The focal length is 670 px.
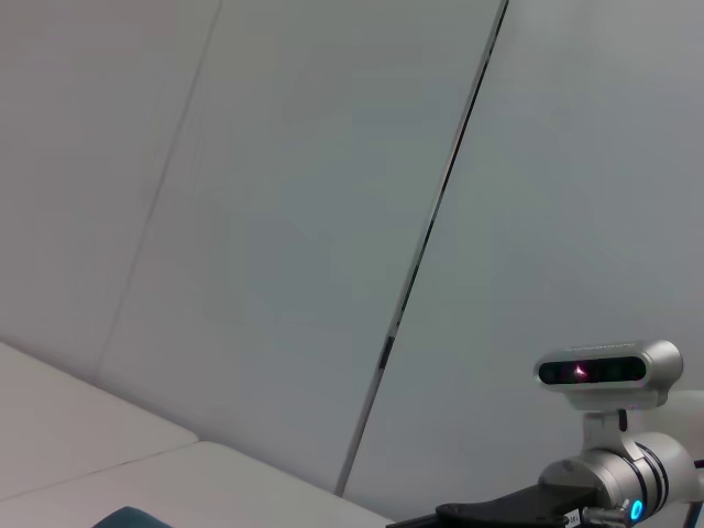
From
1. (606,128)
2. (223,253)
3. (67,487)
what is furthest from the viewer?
(223,253)

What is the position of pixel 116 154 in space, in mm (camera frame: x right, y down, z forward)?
(-322, -161, 951)

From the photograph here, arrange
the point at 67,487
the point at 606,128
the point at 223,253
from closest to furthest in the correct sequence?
the point at 67,487 → the point at 606,128 → the point at 223,253

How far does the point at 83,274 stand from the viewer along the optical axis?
0.956m

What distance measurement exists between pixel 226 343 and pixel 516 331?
374 millimetres

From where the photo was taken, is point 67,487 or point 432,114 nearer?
point 67,487

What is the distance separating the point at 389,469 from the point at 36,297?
561 mm

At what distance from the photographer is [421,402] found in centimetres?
81.0

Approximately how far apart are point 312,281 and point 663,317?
407 mm

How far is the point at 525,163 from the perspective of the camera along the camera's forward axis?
78.3 cm

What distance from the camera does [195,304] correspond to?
905 millimetres

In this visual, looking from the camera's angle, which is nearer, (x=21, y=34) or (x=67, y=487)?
(x=67, y=487)

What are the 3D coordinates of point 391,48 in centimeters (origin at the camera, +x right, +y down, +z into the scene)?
(5.8, -27.5, 84.1)

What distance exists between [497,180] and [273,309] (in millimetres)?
325

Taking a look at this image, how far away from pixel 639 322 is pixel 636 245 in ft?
0.278

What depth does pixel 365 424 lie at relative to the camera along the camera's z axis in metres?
0.830

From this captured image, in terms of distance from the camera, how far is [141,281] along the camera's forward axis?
93.0 cm

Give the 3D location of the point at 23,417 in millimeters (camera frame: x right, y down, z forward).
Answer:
(-348, 162, 735)

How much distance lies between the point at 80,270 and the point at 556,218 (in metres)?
0.647

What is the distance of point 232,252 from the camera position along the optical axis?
0.893 metres

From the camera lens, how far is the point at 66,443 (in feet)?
2.302

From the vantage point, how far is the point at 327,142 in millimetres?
860

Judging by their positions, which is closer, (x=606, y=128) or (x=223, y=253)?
(x=606, y=128)
